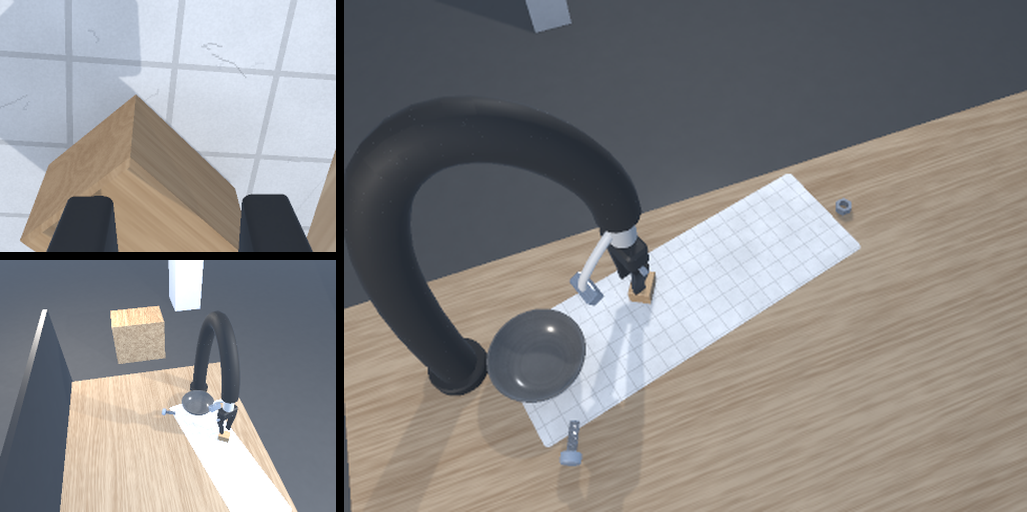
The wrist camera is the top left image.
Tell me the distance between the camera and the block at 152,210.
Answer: Roughly 9.3 cm from the viewpoint.
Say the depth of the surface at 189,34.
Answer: The camera is 10.1 cm from the surface at 189,34.
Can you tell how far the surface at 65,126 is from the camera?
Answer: Maybe 11.6 cm.
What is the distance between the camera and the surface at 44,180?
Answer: I'd say 11.5 cm.
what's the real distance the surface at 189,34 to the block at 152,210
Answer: roughly 4.5 cm
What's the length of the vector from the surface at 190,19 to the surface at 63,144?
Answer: Best guess: 5.4 cm.
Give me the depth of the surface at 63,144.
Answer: I'd say 12.0 cm.
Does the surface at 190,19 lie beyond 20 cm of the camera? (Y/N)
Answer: N
